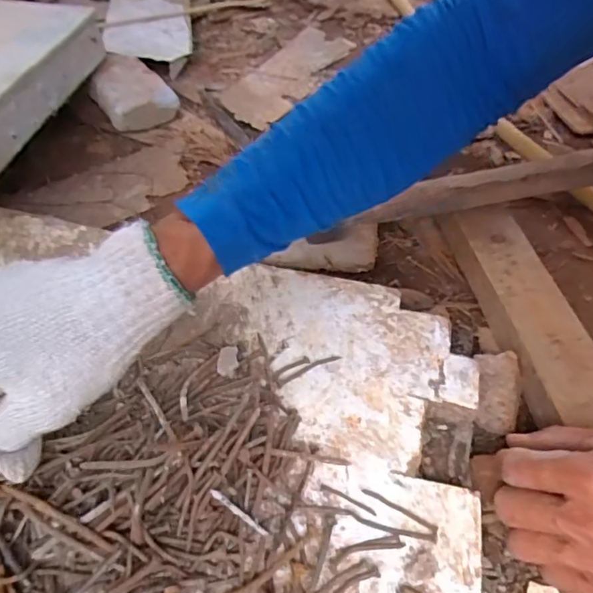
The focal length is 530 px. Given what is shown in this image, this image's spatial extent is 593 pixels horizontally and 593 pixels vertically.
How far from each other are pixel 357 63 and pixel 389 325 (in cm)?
18.8

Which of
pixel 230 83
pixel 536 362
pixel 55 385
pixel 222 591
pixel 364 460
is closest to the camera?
pixel 55 385

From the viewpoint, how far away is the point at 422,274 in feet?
1.678

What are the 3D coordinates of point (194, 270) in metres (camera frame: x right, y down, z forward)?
(-0.053, -0.014, 0.272)

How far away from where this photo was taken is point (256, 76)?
0.694 m

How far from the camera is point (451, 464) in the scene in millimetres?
361

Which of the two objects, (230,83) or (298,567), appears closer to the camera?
(298,567)

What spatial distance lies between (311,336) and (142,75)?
0.401 metres

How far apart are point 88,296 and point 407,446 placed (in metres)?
0.218

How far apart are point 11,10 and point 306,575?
2.016ft

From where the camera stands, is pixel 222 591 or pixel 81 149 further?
pixel 81 149

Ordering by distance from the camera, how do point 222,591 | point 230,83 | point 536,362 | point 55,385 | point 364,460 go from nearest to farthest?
point 55,385, point 222,591, point 364,460, point 536,362, point 230,83

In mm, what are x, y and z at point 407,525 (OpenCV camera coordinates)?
(65, 135, 313)

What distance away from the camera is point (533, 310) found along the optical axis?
1.402 feet

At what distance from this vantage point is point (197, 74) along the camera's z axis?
68.7 cm

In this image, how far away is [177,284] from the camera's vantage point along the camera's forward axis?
0.264 meters

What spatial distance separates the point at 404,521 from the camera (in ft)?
1.031

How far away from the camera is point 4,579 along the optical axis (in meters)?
0.267

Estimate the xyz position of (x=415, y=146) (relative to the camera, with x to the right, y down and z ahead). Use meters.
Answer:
(0.066, -0.084, 0.297)

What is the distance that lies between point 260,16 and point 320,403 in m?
0.690

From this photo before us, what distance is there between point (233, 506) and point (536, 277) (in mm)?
315

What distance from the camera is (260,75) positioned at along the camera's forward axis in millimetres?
695

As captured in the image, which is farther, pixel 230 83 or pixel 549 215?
pixel 230 83
